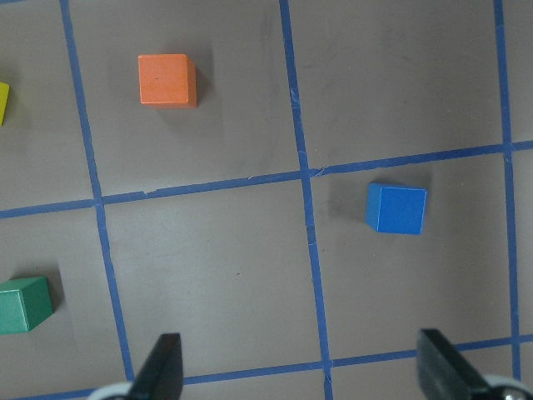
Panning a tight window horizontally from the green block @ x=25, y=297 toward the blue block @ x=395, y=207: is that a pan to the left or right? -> Right.
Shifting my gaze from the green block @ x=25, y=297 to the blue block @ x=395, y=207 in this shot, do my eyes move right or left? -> Right.
